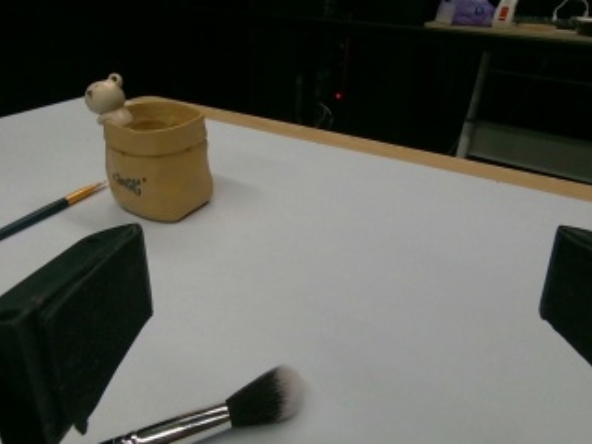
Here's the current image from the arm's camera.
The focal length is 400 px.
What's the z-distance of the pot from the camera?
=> approximately 290 millimeters
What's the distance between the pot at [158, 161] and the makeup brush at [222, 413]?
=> approximately 188 millimeters
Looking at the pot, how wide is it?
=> approximately 77 millimeters
